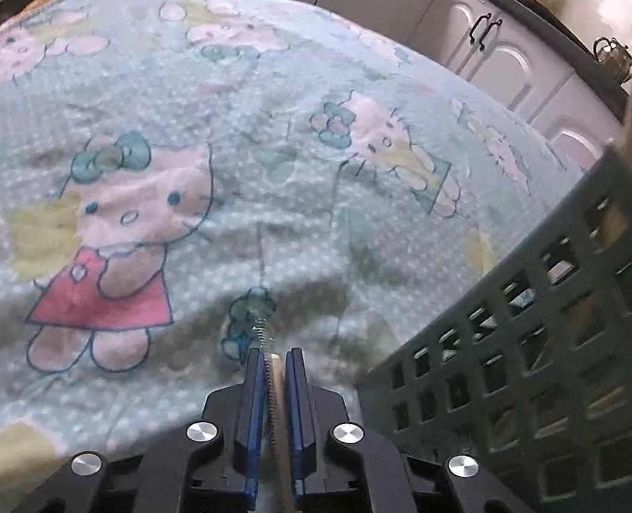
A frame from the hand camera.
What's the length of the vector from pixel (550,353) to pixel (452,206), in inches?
Measured point to point, pixel (550,353) and pixel (452,206) are 7 inches apart.
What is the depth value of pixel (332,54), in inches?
From the lens, pixel (332,54) is about 12 inches away.
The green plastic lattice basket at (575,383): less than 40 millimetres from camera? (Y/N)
N
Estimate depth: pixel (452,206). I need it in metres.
Pixel (452,206) sits 0.23 metres from the camera.
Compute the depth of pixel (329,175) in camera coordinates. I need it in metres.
The estimated depth of pixel (329,175) from the camera is 0.20 metres.
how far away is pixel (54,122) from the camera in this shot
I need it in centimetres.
The depth of pixel (54,122) is 14 centimetres.
